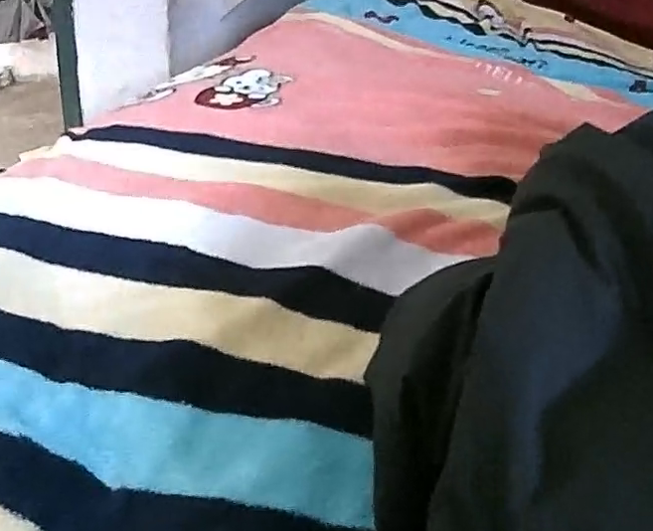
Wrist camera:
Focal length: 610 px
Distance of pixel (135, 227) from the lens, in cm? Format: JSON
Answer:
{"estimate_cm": 38.6}
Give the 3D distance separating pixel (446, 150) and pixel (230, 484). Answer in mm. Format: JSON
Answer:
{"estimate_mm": 396}
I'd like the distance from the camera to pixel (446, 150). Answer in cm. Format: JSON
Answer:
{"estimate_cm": 53.7}
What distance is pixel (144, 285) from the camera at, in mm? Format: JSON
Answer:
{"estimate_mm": 334}
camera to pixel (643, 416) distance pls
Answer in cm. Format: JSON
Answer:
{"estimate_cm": 13.7}
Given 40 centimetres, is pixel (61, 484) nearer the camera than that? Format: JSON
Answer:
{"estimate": true}
